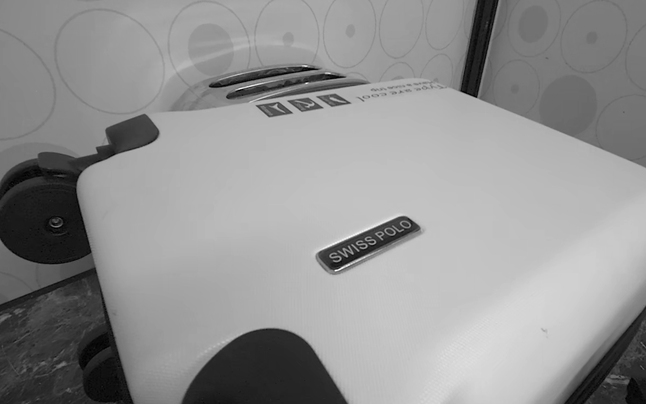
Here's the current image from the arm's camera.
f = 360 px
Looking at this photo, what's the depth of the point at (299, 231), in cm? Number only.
17.2
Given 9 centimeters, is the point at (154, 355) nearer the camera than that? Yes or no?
No
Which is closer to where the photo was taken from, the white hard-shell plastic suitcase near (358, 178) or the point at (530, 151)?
white hard-shell plastic suitcase near (358, 178)
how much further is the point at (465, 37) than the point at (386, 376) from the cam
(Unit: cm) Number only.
63.7
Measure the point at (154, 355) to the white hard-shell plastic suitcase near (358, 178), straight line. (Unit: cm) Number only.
13.2
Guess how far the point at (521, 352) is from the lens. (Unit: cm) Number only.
12.9
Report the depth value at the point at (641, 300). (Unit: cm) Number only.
18.5
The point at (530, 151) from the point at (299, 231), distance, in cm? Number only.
18.6
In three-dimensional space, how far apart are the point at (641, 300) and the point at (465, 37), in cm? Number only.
68.5
